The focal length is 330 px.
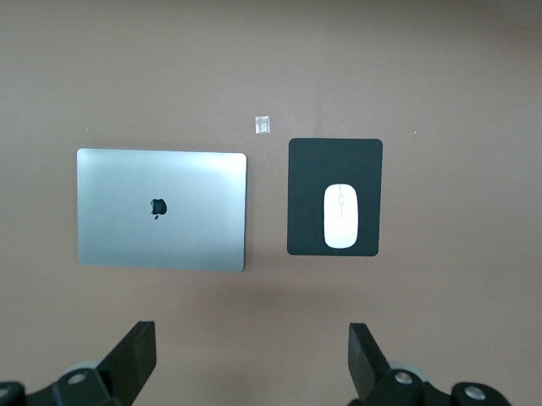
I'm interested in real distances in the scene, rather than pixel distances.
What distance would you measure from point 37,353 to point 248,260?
0.45m

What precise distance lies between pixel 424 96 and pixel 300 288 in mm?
397

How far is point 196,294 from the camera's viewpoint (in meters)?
0.60

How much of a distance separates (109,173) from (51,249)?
18.7 cm

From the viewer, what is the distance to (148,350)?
145 millimetres

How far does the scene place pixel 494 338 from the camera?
589 millimetres

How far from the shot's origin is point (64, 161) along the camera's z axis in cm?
58.4

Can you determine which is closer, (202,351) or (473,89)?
(473,89)

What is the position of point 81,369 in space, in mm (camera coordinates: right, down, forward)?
(-65, 56, 111)

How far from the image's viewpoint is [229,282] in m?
0.59

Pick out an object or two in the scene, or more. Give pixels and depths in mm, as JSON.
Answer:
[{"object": "mouse", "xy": [341, 216], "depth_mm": 572}]

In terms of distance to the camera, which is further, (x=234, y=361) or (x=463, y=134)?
(x=234, y=361)

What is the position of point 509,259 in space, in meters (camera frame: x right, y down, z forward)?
(0.416, 0.093, 0.574)

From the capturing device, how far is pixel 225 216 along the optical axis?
574 millimetres

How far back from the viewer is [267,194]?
1.895 feet

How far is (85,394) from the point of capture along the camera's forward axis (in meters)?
0.10

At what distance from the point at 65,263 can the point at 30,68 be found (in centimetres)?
35.2
